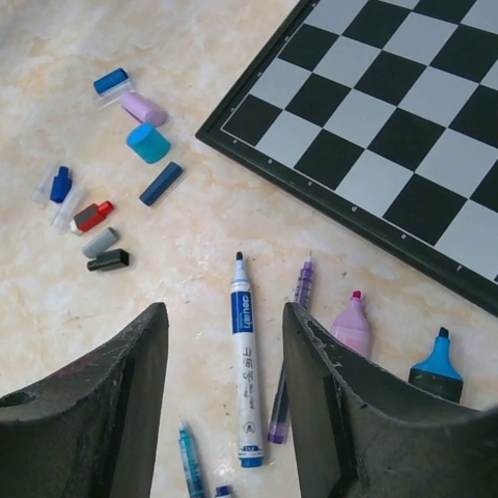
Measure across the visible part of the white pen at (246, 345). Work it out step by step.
Real size ≈ 13.8 cm
Edge pixels: (242, 252), (253, 467)
Apparent size = √((253 − 242)² + (467 − 252)²) = 215 px
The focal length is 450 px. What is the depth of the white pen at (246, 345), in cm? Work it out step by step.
Depth = focal length × real size ÷ apparent size = 450 × 13.8 ÷ 215 = 28.9 cm
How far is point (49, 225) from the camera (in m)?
0.406
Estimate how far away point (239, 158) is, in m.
0.330
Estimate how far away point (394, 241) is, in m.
0.269
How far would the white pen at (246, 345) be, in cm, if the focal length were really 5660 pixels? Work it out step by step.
Depth = focal length × real size ÷ apparent size = 5660 × 13.8 ÷ 215 = 363.3 cm
